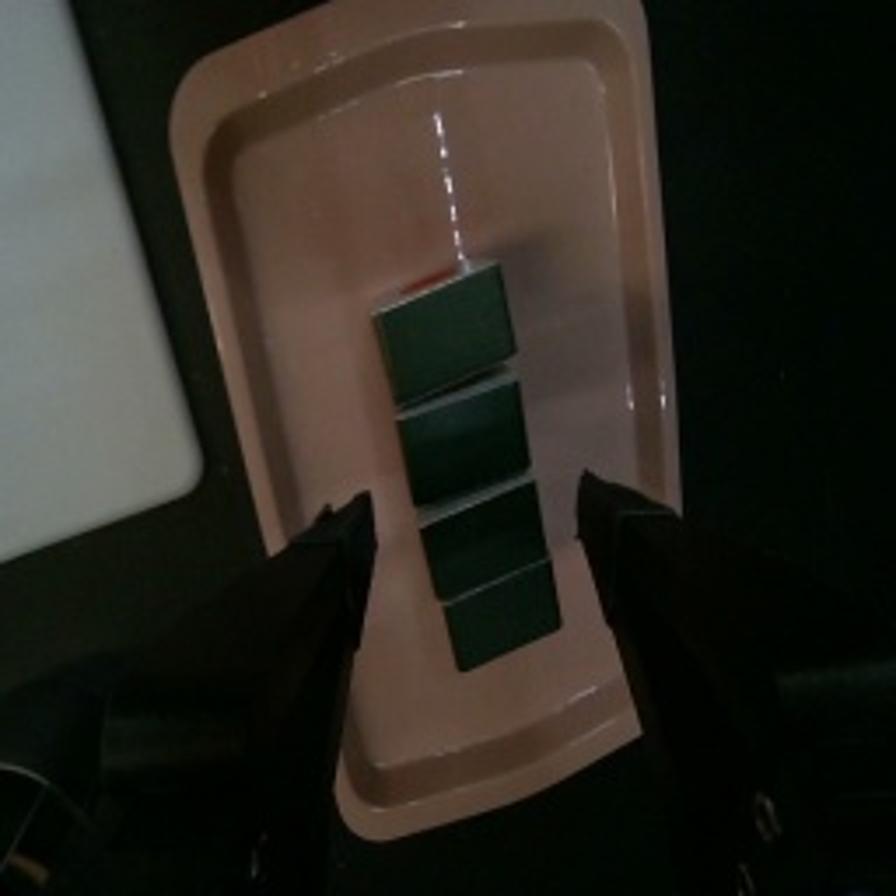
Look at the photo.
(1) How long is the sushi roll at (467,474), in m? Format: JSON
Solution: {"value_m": 0.034}
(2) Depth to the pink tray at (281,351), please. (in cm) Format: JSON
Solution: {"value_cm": 18.1}
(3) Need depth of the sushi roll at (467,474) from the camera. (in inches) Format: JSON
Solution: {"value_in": 6.2}
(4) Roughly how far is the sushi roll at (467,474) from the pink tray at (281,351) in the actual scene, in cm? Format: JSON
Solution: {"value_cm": 7.1}
